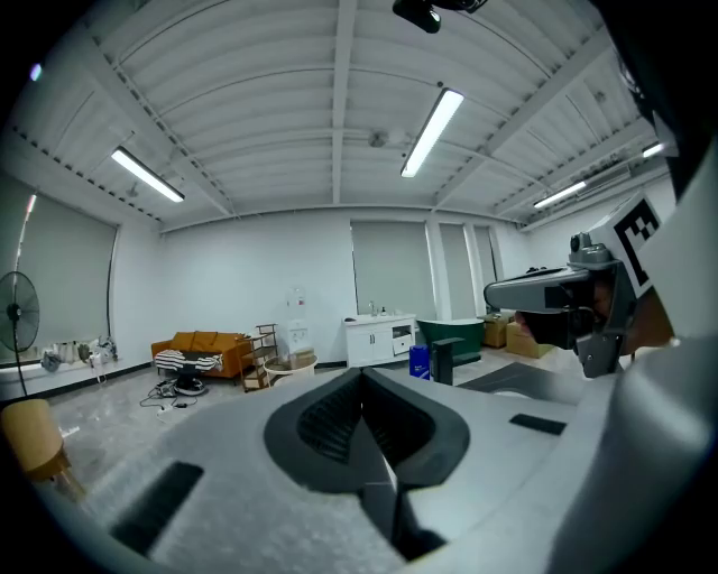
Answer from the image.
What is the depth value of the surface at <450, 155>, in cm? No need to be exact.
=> 190 centimeters
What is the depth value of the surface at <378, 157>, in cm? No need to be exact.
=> 201 centimeters
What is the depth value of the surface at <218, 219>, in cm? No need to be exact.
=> 255 centimeters
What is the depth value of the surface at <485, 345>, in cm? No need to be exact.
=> 269 centimeters
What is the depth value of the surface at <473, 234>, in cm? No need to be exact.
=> 344 centimeters
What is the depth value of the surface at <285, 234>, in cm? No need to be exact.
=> 286 centimeters
